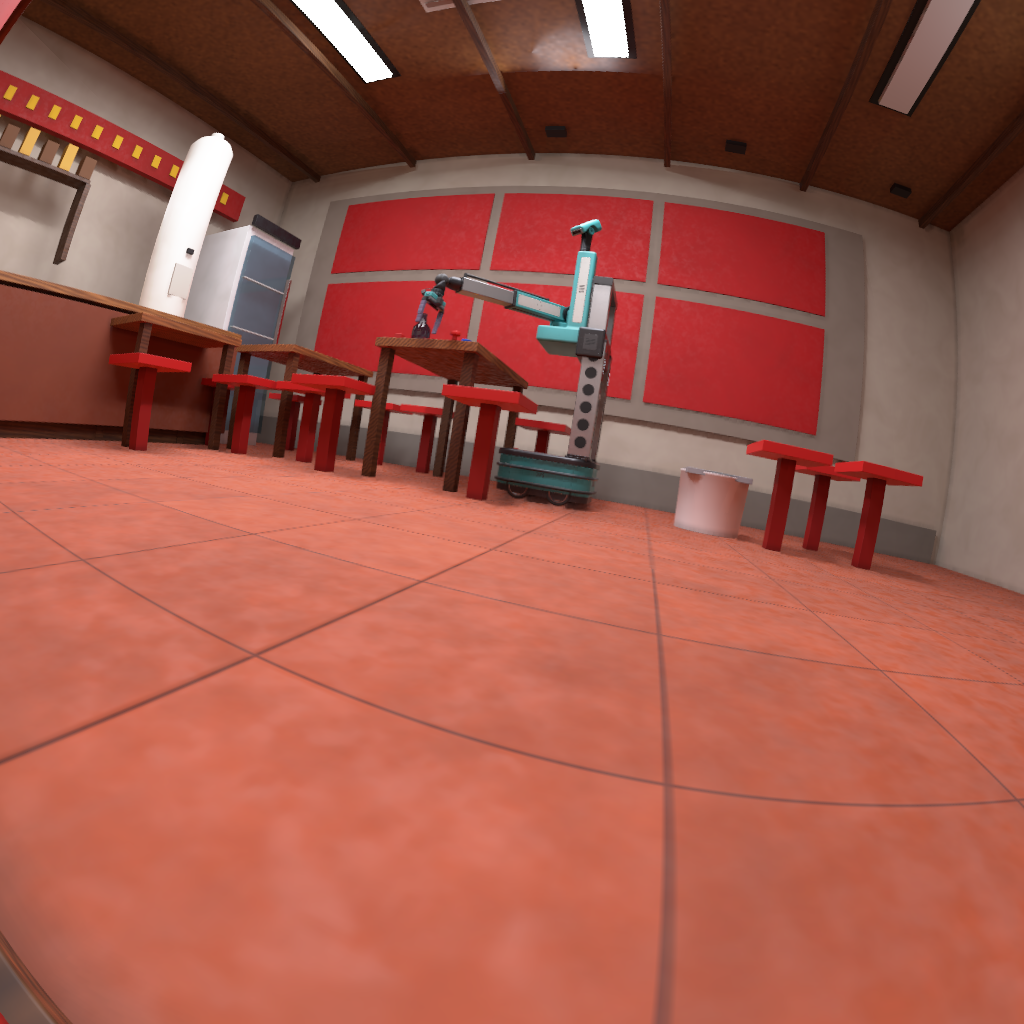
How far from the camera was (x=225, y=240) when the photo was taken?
11.160 feet

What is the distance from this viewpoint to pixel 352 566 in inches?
30.93

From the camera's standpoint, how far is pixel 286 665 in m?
0.406

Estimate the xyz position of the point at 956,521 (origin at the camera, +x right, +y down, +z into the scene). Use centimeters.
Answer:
(380.8, 8.1, 296.4)

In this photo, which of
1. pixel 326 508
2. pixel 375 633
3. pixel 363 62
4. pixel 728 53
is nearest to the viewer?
pixel 375 633

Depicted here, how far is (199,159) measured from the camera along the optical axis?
2.555 m

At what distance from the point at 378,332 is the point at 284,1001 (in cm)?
484.4

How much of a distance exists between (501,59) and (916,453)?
15.396 ft

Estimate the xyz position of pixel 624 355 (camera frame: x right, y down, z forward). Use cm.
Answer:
(92.7, -128.9, 381.6)

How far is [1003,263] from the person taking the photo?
6.976 ft

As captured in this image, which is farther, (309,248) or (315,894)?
(309,248)

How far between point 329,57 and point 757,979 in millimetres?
4820

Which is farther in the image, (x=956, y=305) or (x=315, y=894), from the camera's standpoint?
(x=956, y=305)

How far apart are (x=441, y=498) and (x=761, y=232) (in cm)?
368.3

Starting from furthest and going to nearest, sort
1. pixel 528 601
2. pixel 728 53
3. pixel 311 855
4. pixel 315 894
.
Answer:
pixel 728 53 > pixel 528 601 > pixel 311 855 > pixel 315 894

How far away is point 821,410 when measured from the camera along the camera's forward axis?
342.0 cm

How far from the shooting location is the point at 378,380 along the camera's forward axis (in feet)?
8.326

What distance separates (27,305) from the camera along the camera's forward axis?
60.61 inches

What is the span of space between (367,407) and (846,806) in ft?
12.731

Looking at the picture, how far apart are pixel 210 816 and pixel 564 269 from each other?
14.378 feet

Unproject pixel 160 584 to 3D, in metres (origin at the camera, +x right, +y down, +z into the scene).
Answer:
(-0.449, 0.093, 0.508)

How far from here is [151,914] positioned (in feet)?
0.401

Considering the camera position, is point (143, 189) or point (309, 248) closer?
point (143, 189)
